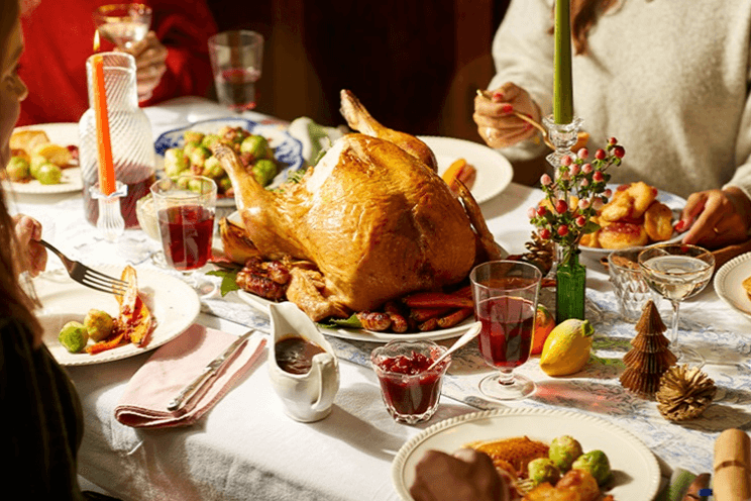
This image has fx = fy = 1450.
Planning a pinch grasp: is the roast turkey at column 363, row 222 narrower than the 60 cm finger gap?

Yes.

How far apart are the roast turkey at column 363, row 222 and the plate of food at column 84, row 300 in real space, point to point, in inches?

17.1 in.

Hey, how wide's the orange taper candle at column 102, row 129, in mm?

21 mm.

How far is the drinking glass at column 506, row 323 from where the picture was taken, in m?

1.760 m.

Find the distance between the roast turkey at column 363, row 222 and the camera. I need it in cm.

190.9 cm.

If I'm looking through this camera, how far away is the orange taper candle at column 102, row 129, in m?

2.120 m.

